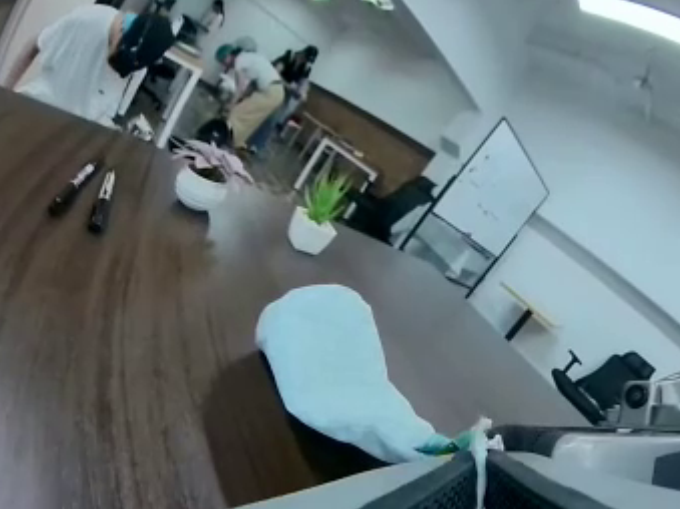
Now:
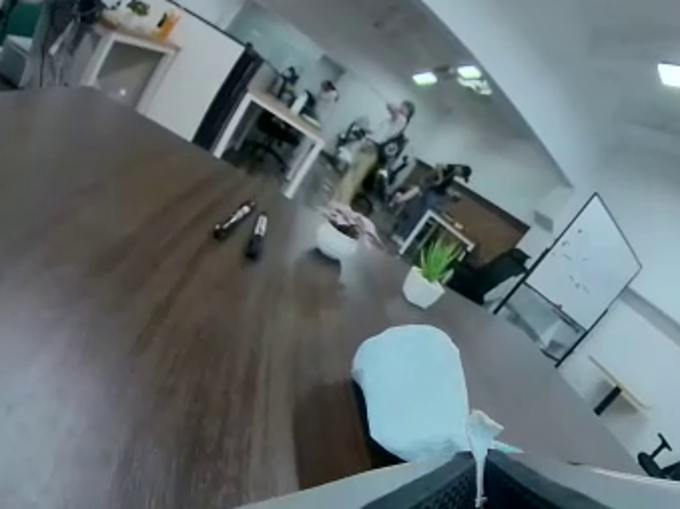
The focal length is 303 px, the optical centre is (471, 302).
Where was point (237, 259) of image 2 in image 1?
[78, 235]
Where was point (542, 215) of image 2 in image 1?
[448, 140]
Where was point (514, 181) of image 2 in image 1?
[418, 103]
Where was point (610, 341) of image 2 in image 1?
[520, 266]
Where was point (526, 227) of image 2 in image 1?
[431, 153]
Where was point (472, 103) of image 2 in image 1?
[373, 19]
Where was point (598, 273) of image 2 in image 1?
[506, 199]
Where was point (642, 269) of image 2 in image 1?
[550, 195]
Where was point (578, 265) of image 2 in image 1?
[486, 192]
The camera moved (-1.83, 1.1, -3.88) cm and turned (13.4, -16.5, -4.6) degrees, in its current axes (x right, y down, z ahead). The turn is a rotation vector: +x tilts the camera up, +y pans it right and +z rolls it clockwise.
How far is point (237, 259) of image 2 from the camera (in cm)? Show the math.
Match in image 1: (78, 235)
Lens distortion: too large to triangulate
Estimated depth ≈ 26.0 cm
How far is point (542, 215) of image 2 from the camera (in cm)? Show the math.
Match in image 1: (448, 140)
Lens distortion: too large to triangulate
Estimated depth ≈ 376.0 cm
